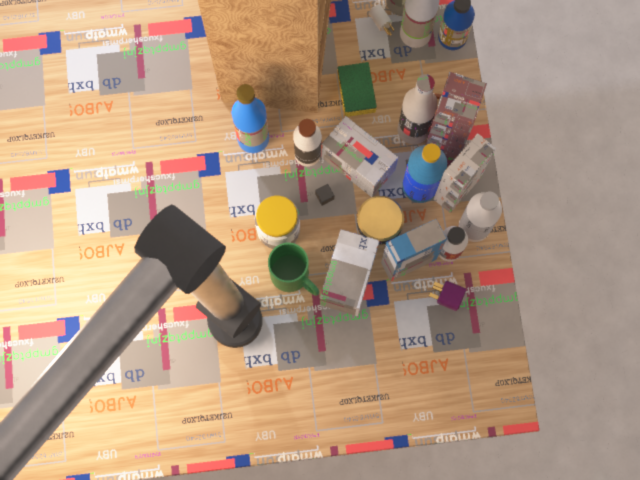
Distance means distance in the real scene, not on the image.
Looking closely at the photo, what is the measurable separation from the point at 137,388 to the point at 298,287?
336 mm

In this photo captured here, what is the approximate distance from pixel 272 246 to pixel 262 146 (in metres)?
0.192

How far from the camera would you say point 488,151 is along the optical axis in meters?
1.804

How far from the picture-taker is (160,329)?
75.06 inches

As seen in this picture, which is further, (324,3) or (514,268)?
(514,268)

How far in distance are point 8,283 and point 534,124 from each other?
144.8 cm

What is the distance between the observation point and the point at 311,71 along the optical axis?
1811 mm

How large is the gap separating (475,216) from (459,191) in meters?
0.051

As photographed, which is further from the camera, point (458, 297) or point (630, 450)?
point (630, 450)

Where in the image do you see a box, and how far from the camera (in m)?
[358, 156], 1.900 m

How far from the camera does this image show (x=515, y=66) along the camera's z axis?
279.9 cm

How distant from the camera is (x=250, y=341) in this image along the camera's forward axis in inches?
74.10

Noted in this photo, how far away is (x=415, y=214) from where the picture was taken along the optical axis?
1958 mm

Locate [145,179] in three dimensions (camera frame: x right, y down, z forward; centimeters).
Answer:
(-32.3, -11.2, 197.2)

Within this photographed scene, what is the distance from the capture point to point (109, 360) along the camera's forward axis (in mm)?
1246

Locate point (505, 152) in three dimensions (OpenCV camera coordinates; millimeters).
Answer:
(478, -226, 2744)

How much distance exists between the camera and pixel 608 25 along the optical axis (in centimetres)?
282.8

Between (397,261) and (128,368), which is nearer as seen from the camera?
(397,261)
